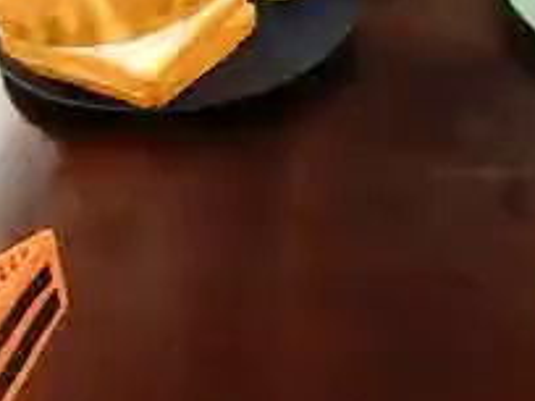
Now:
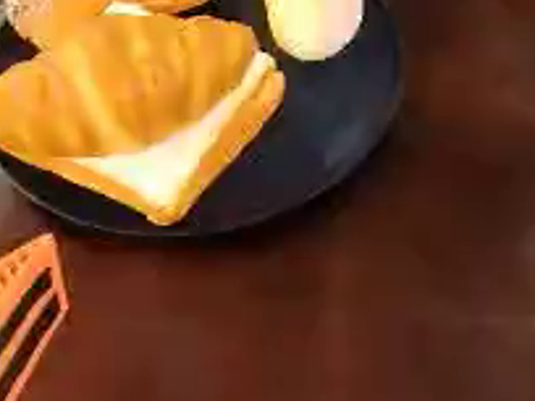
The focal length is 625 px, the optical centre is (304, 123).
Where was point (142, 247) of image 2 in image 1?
[129, 142]
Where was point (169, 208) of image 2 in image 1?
[153, 85]
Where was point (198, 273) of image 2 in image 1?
[177, 149]
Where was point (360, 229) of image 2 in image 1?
[322, 117]
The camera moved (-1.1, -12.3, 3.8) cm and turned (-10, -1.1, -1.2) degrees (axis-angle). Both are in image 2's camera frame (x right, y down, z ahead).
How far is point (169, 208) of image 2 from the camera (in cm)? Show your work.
Same point in image 1: (153, 85)
Lens distortion: small
With the camera's turn undone = (153, 85) rotated by (10, 1.1, 1.2) degrees = (164, -30)
Parallax in y = -30 - 208 = -238 px
Pixels from centre = -30 - 123 = -153 px
Depth = (focal length × move down - pixels from centre × move ahead) / parallax = (625 × (-12.3) - (-153) × 3.8) / (-238) = (-7687.5 - (-581.4)) / (-238) = -7106.1 / (-238) = 29.9 cm
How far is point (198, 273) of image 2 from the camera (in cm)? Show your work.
Same point in image 1: (177, 149)
Lens distortion: small
With the camera's turn undone = (177, 149) rotated by (10, 1.1, 1.2) degrees = (189, 37)
Parallax in y = 37 - 273 = -236 px
Pixels from centre = 37 - 123 = -86 px
Depth = (focal length × move down - pixels from centre × move ahead) / parallax = (625 × (-12.3) - (-86) × 3.8) / (-236) = (-7687.5 - (-326.8)) / (-236) = -7360.7 / (-236) = 31.2 cm
